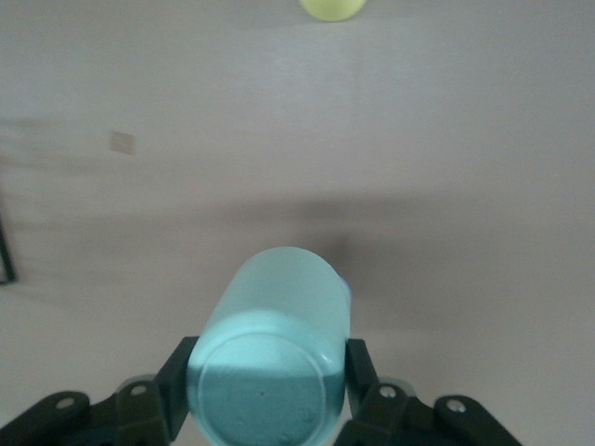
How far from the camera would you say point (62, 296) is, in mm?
About 483 mm from the camera.
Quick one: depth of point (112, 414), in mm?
It's roughly 109 mm from the lens.
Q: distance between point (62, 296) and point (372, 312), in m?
About 0.414 m, straight-line.
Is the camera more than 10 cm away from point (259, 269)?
yes
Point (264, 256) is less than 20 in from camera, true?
yes
